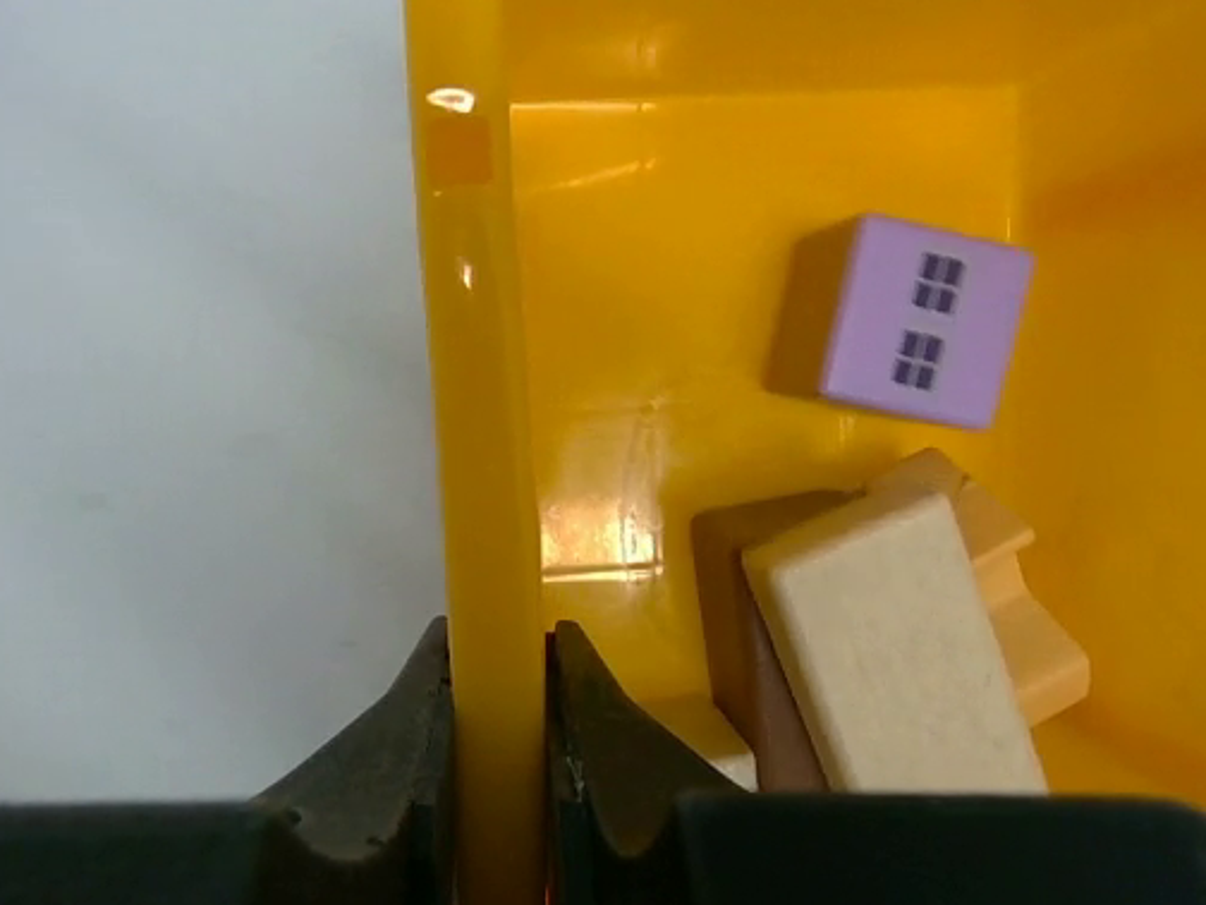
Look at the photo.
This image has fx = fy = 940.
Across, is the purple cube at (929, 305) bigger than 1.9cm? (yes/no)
yes
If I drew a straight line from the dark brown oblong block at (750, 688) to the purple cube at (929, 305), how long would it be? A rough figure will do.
8cm
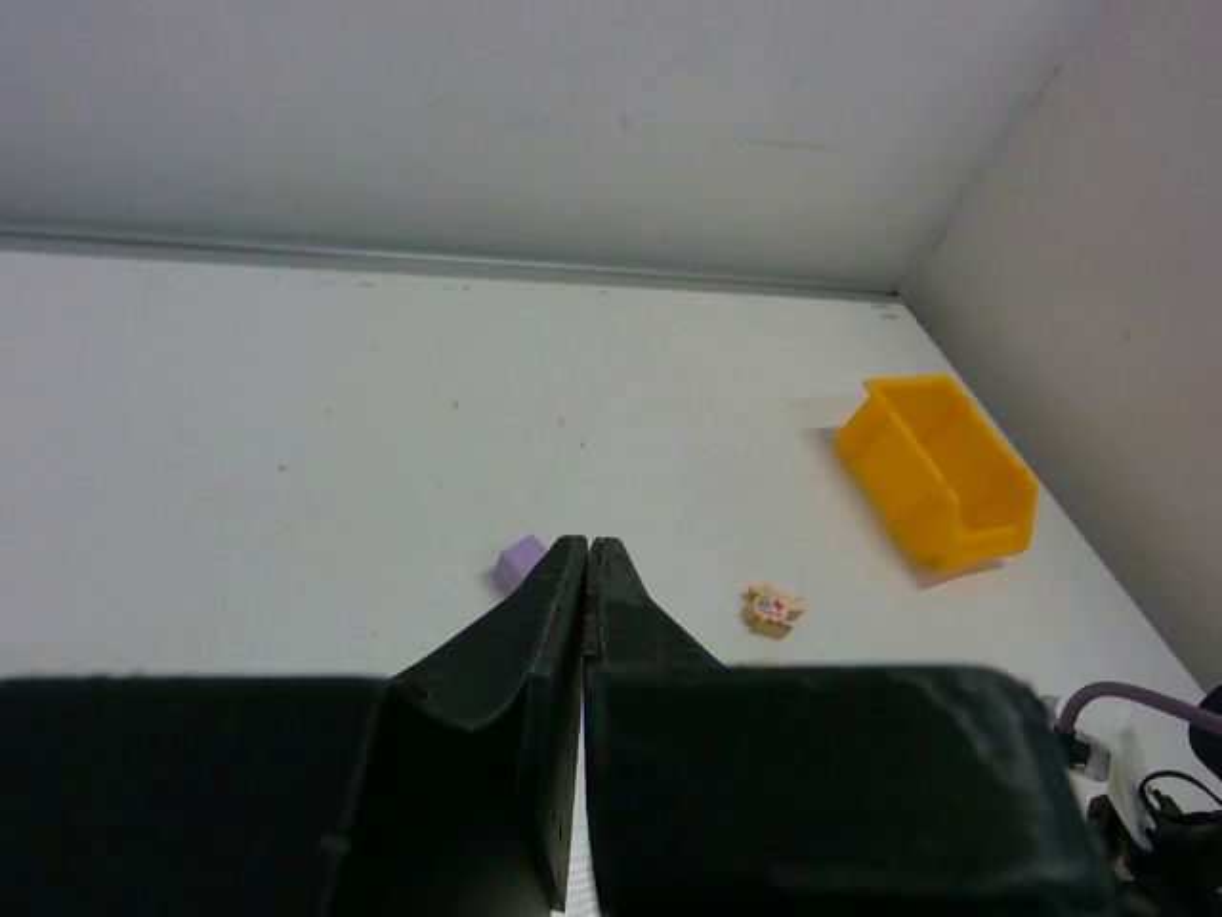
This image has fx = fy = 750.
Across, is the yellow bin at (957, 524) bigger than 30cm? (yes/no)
no
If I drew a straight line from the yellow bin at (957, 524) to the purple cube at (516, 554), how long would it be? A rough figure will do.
37cm
